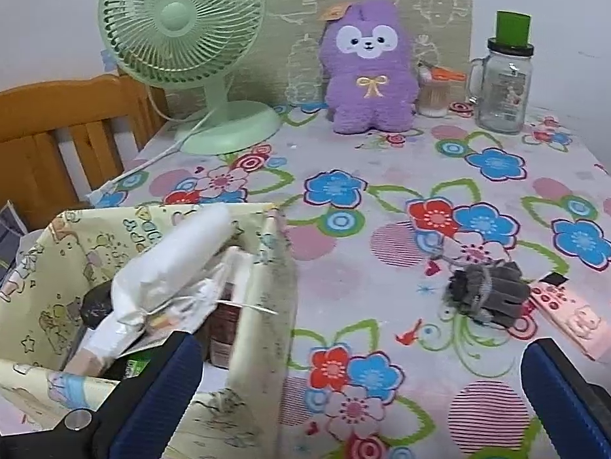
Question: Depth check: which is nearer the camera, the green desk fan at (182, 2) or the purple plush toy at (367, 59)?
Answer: Closer: the green desk fan

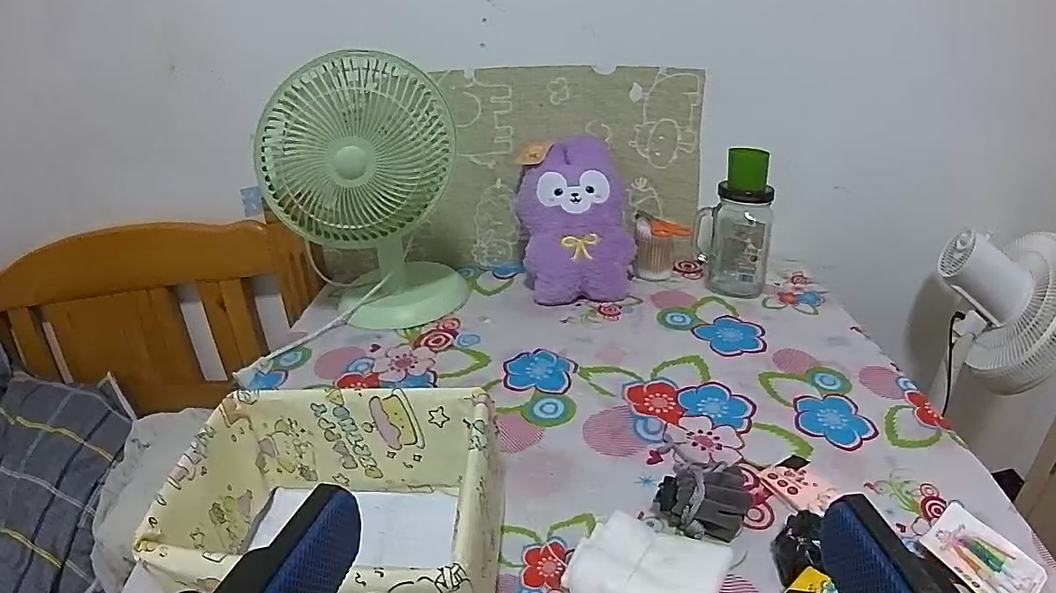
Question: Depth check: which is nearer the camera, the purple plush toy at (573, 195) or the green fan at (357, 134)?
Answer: Closer: the green fan

